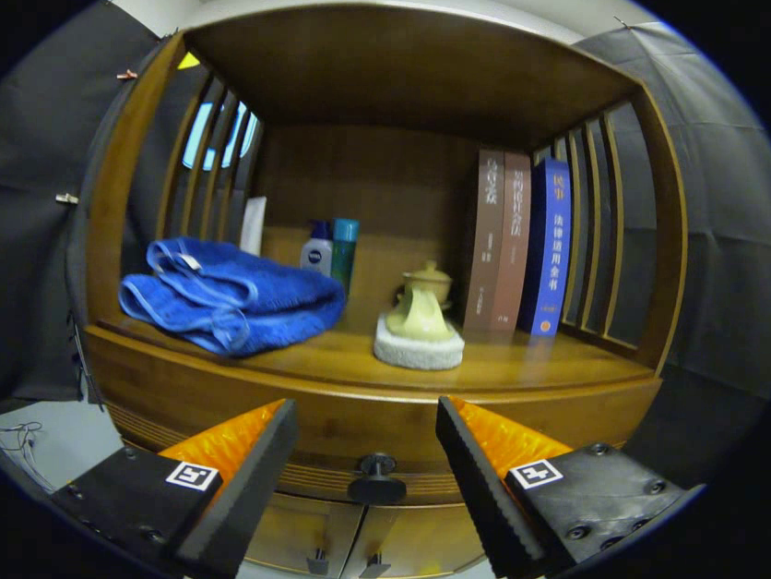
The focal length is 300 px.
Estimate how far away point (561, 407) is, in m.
0.16
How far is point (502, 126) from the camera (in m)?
0.41
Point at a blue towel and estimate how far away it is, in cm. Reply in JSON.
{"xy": [232, 301], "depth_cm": 20.9}
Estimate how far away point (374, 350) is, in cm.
23.4
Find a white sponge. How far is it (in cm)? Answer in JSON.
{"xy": [417, 355], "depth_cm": 20.9}
